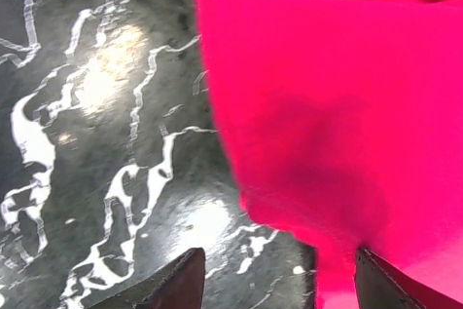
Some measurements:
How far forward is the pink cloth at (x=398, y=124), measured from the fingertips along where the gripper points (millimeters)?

about 50 mm

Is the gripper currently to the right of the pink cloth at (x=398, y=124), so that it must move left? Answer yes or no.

no

